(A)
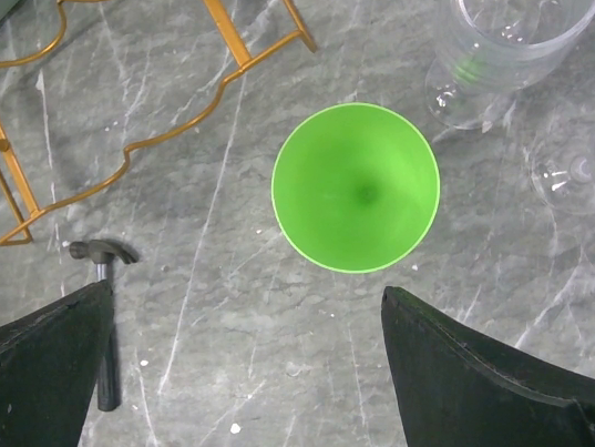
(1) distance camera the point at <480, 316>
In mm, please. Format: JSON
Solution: {"estimate_mm": 390}
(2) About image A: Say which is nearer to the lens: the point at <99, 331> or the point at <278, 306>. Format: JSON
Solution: {"estimate": "point at <99, 331>"}
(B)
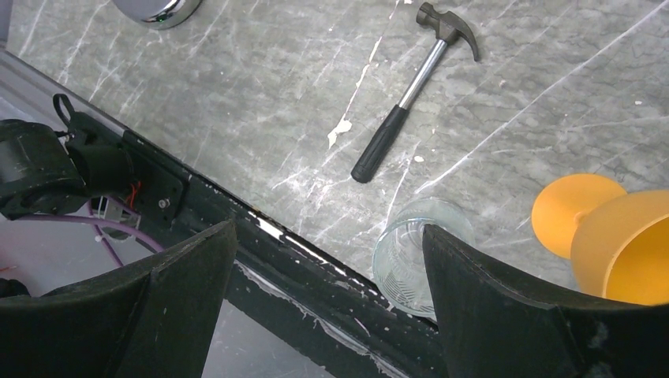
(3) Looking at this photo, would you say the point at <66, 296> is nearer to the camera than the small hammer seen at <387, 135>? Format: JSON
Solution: {"estimate": true}
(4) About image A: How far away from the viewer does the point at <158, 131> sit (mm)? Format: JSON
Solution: {"estimate_mm": 441}
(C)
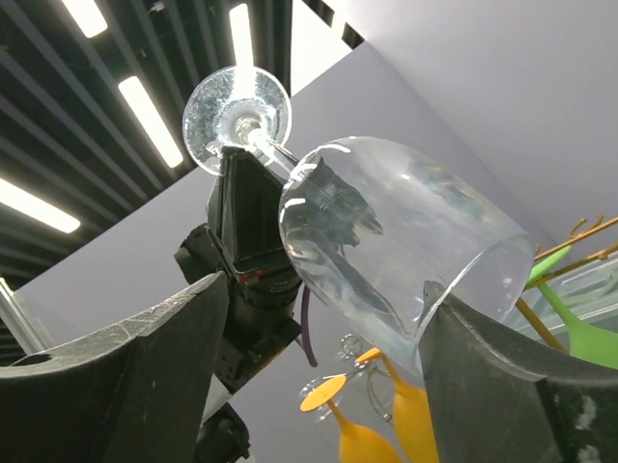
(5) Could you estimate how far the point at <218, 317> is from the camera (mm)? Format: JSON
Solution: {"estimate_mm": 137}
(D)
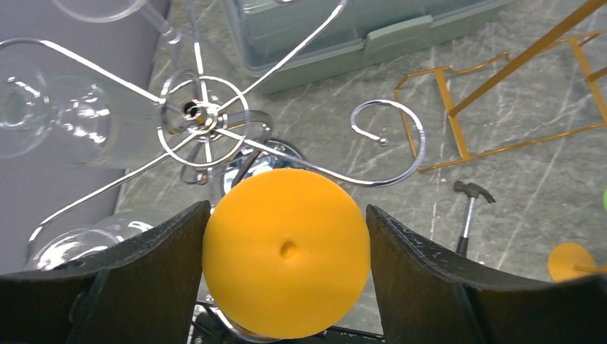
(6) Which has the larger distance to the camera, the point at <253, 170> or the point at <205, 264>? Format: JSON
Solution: {"estimate": "point at <253, 170>"}
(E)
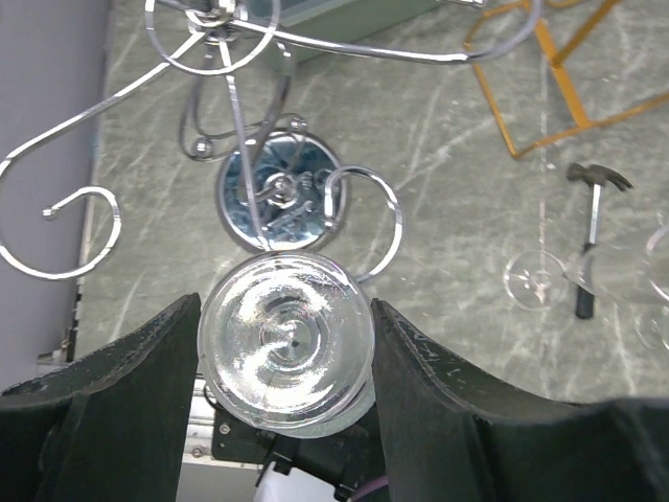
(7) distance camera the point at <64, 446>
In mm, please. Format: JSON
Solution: {"estimate_mm": 59}
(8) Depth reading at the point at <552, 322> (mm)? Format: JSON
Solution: {"estimate_mm": 498}
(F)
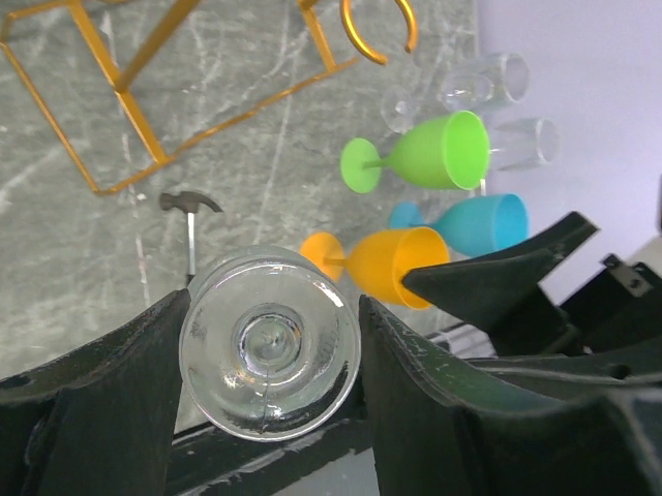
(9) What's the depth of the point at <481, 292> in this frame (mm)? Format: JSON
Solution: {"estimate_mm": 301}
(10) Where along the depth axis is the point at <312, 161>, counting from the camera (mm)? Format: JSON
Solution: {"estimate_mm": 567}
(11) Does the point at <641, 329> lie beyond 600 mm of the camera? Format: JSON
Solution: {"estimate": false}
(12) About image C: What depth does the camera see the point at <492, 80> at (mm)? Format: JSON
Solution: {"estimate_mm": 786}
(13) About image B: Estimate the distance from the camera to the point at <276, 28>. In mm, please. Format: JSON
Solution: {"estimate_mm": 349}
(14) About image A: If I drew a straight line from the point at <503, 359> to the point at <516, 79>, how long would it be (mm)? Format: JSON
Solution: {"estimate_mm": 202}
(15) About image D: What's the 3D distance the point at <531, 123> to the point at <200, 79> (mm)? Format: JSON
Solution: {"estimate_mm": 570}
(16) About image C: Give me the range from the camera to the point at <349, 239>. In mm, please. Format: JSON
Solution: {"estimate_mm": 142}
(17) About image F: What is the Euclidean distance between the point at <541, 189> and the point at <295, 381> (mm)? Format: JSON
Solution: {"estimate_mm": 755}
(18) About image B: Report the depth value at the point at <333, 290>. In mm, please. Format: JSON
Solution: {"estimate_mm": 370}
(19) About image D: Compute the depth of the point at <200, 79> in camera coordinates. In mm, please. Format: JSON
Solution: {"estimate_mm": 167}
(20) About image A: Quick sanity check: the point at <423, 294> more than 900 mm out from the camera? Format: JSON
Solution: {"estimate": false}
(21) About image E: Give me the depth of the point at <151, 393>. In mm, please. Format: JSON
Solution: {"estimate_mm": 92}
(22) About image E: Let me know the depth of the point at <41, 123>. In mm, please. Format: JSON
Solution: {"estimate_mm": 437}
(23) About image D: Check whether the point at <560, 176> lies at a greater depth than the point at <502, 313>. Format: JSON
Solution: {"estimate": true}
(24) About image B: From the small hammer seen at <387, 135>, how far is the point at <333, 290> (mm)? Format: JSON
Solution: {"estimate_mm": 175}
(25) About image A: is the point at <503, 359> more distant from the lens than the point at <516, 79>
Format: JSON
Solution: {"estimate": false}
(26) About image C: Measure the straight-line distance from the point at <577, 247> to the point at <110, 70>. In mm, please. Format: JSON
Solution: {"estimate_mm": 2401}
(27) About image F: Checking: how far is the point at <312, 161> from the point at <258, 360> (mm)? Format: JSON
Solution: {"estimate_mm": 455}
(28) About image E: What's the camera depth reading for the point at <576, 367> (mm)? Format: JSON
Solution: {"estimate_mm": 494}
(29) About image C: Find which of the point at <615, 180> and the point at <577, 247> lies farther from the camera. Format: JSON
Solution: {"estimate": "point at <577, 247>"}
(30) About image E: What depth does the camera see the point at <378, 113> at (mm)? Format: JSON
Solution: {"estimate_mm": 518}
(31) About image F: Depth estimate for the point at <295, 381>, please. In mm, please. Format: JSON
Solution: {"estimate_mm": 136}
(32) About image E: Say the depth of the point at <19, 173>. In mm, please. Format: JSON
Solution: {"estimate_mm": 410}
